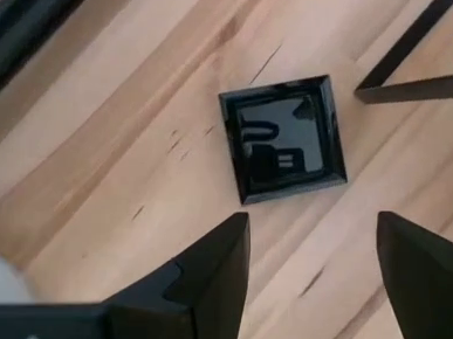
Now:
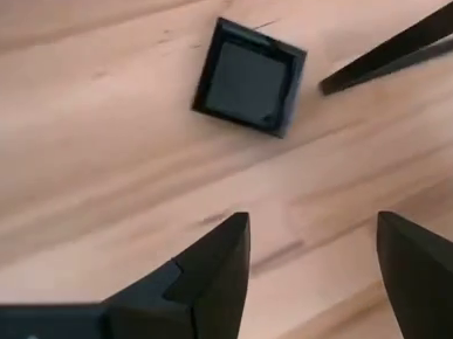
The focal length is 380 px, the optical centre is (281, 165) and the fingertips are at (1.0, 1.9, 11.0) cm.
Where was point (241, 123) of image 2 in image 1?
[294, 184]
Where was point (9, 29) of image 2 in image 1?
[40, 215]
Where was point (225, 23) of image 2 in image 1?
[226, 95]
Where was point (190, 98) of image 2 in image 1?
[234, 188]
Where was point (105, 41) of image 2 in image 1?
[124, 176]
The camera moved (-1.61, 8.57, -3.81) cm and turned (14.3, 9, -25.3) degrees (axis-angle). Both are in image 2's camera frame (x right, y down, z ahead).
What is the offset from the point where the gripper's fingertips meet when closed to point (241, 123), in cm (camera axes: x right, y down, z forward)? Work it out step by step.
Match in image 1: (294, 184)
Lens distortion: small
Corrected for the turn = (294, 184) rotated by (-14.3, -9, 25.3) degrees = (204, 270)
Disparity in y = 270 - 123 = 147 px
Pixels from centre = 270 - 165 = 105 px
Depth = (focal length × move down - pixels from centre × move ahead) / disparity = (380 × 8.57 - 105 × (-3.81)) / 147 = (3256.6 - (-400.05)) / 147 = 3656.65 / 147 = 24.9 cm
Right of the camera = (x - centre x) × depth / focal length = (241 - 281) × 24.9 / 380 = -2.6 cm
Down from the camera = (y - centre y) × depth / focal length = (123 - 165) × 24.9 / 380 = -2.8 cm
Offset = (right, down, depth) - fingertips = (-2.6, -2.8, 24.9) - (1.0, 1.9, 11.0) = (-3.6, -4.7, 13.9) cm
Between the fingers? no
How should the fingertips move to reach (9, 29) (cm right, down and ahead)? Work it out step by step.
Match in image 1: (40, 215)
Lens distortion: small
Corrected for the turn = (40, 215) rotated by (-14.3, -9, 25.3) degrees = (-82, 183)
Disparity in y = 183 - 29 = 154 px
Pixels from centre = 183 - 165 = 18 px
Depth = (focal length × move down - pixels from centre × move ahead) / disparity = (380 × 8.57 - 18 × (-3.81)) / 154 = (3256.6 - (-68.58)) / 154 = 3325.18 / 154 = 21.6 cm
Right of the camera ≈ -15.7 cm
Down from the camera ≈ -7.9 cm
Offset = (right, down, depth) - fingertips = (-15.7, -7.9, 21.6) - (1.0, 1.9, 11.0) = (-16.7, -9.8, 10.6) cm
Between the fingers? no
